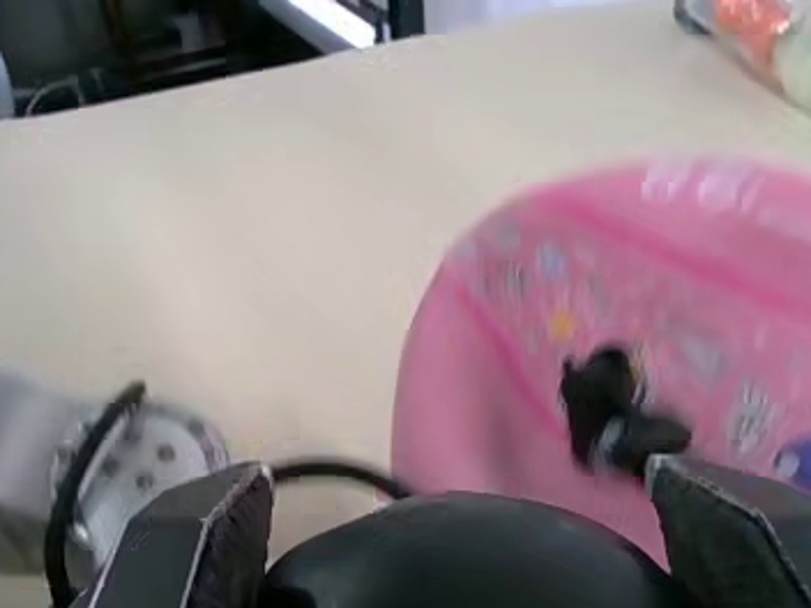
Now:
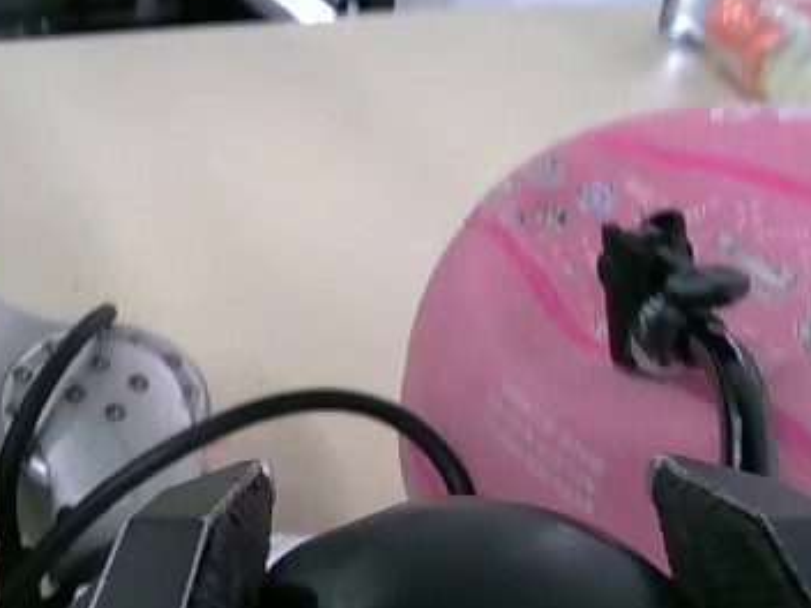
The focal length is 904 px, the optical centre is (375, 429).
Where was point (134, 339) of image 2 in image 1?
[161, 412]
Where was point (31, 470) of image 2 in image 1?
[75, 536]
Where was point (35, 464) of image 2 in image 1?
[78, 530]
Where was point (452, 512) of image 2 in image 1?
on the gripper
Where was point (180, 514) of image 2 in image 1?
on the gripper
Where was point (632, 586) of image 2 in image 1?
on the gripper
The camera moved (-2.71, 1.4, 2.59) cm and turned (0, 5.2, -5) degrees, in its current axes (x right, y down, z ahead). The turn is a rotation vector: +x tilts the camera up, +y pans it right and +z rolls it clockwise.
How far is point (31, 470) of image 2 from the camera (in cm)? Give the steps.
Match in image 1: (75, 536)
Lens distortion: small
Without the rotation = (75, 536) rotated by (0, -5.2, 5) degrees = (-28, 509)
Parallax in x = -28 − 31 = -59 px
Pixels from centre = -28 − 375 = -403 px
Depth = (focal length × move right − pixels from centre × move ahead) ÷ parallax = (904 × (-2.71) − (-403) × 2.59) ÷ (-59) = (-2449.84 − (-1043.77)) ÷ (-59) = -1406.07 ÷ (-59) = 23.8 cm
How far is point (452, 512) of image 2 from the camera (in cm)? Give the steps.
Match in image 1: it moves with the camera, so can't triangulate
Depth ≈ 8.5 cm
